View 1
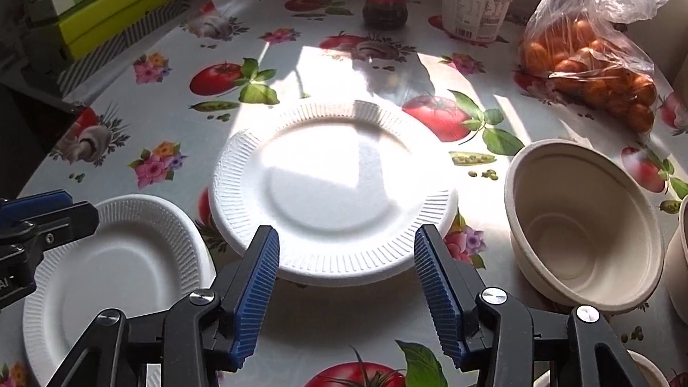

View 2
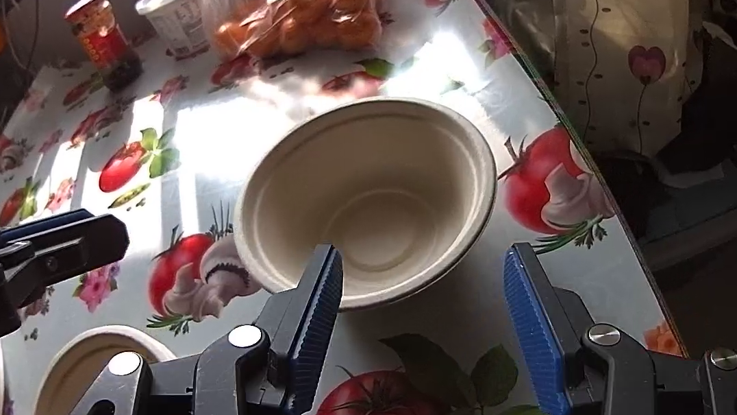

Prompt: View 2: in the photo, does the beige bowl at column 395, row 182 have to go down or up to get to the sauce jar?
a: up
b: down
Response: a

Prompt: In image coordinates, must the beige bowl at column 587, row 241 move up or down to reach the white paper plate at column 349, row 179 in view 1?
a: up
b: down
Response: a

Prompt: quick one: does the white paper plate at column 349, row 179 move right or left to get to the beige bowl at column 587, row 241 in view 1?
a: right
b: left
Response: a

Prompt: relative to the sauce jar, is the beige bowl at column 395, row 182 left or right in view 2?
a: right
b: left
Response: a

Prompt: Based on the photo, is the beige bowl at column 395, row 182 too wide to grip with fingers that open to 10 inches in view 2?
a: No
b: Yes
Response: a

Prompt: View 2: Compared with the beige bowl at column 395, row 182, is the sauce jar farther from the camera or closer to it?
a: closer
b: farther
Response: b

